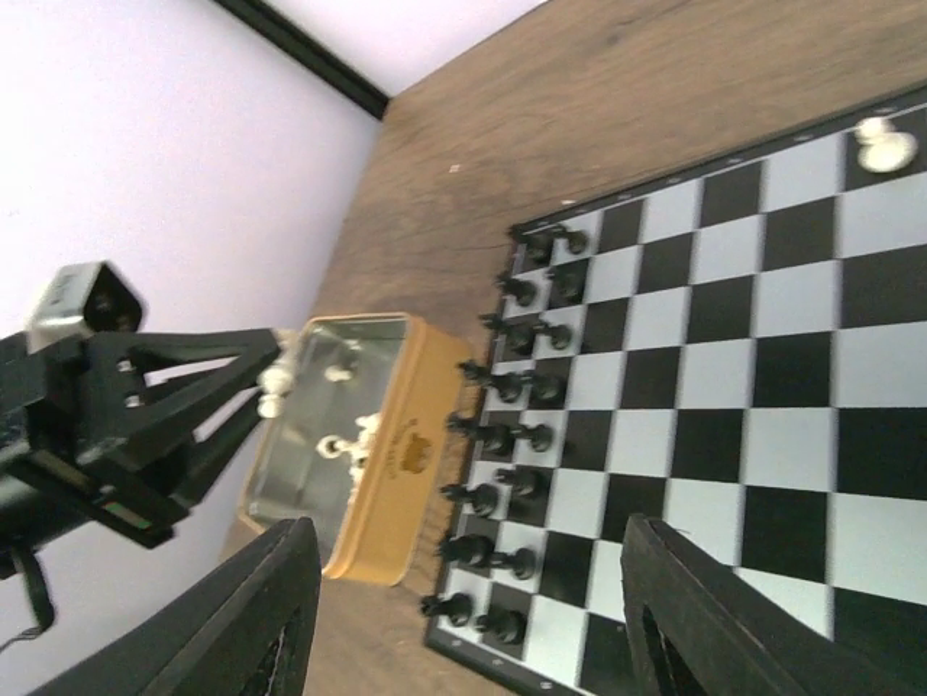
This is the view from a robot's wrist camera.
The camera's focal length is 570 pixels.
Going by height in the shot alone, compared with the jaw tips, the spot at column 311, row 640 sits lower.
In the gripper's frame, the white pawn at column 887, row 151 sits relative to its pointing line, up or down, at 48 mm up.
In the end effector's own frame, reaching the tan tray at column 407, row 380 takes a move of 40 mm left, 108 mm down and 260 mm forward.
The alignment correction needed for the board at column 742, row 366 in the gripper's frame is 118 mm right and 39 mm down.
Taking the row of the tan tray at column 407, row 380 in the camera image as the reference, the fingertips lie below it.
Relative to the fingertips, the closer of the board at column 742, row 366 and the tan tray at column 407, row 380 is the board.
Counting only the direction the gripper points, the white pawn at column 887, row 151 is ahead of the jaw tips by 167 mm.
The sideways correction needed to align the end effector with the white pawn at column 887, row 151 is 167 mm right.
